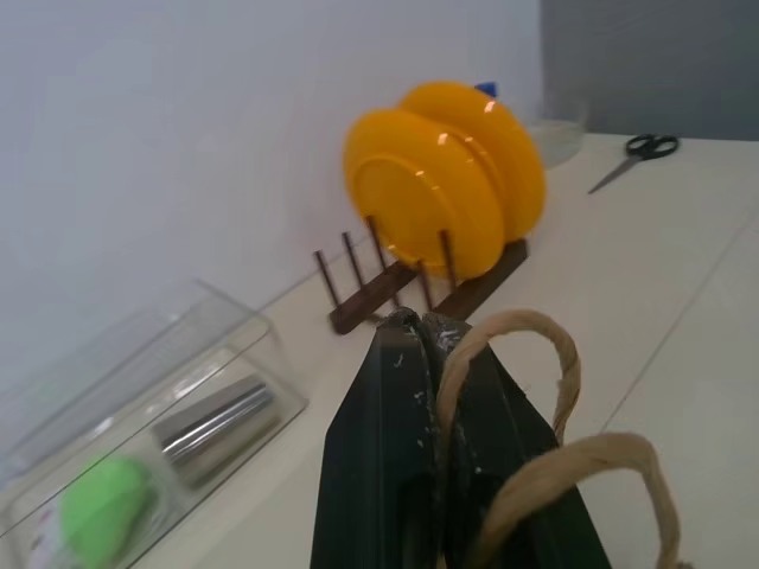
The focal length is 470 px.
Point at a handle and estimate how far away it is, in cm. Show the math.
Location: (649, 147)
Edge pixels: (626, 150), (679, 141)
Size in the image = sqrt((679 - 626)**2 + (150 - 141)**2) = 54 px
Real size ~ 7.7 cm
Depth = focal length * real size / size in the image = 470 * 7.7 / 54 = 67.0 cm
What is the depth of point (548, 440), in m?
0.064
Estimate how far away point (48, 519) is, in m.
0.335
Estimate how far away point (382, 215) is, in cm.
48.6
